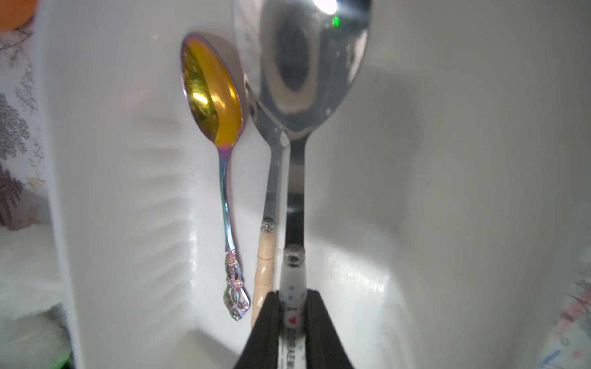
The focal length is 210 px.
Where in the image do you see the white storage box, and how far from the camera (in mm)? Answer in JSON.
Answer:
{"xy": [448, 159], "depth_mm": 99}

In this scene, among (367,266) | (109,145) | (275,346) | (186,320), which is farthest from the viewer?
(186,320)

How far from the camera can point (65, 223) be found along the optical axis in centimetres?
8.8

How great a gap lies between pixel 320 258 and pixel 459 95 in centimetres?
10.4

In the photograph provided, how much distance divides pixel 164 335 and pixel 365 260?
140 millimetres

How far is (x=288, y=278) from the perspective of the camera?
81mm

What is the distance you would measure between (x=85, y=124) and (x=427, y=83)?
0.150 metres

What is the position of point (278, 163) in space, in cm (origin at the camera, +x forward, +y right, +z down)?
(11.9, -0.8, -1.1)

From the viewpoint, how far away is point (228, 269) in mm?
146

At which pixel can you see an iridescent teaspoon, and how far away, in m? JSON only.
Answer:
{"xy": [224, 134], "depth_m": 0.116}

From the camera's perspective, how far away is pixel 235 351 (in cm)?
16.0

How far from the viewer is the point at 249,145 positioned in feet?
0.406

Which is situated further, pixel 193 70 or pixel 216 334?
pixel 216 334

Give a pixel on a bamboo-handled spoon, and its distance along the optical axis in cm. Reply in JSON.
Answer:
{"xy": [267, 256], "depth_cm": 13.1}

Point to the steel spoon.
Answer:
(297, 153)

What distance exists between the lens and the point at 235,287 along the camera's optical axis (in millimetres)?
148

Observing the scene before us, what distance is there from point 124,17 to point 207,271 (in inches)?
5.55

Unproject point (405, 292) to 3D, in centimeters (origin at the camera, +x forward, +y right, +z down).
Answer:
(11.8, 6.4, 5.8)

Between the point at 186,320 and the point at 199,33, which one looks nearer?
the point at 199,33

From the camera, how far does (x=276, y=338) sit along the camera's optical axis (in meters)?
0.068

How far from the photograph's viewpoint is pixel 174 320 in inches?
5.70
